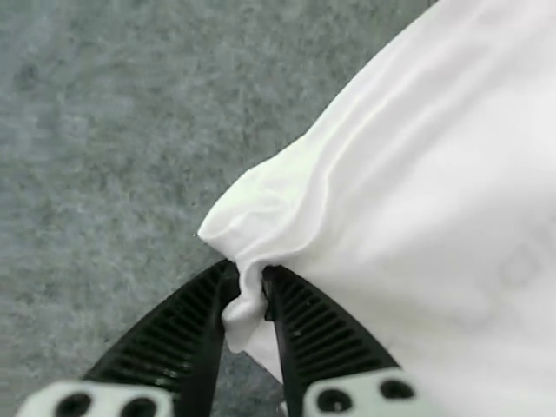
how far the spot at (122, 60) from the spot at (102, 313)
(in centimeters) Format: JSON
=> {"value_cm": 7.8}
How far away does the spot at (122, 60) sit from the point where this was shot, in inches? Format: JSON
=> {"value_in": 4.5}
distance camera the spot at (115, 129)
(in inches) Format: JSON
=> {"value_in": 4.7}
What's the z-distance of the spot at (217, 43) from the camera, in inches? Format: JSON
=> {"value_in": 4.7}
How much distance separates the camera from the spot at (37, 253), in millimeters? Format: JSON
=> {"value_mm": 121}
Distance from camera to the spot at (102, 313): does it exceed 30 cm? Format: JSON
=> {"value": false}
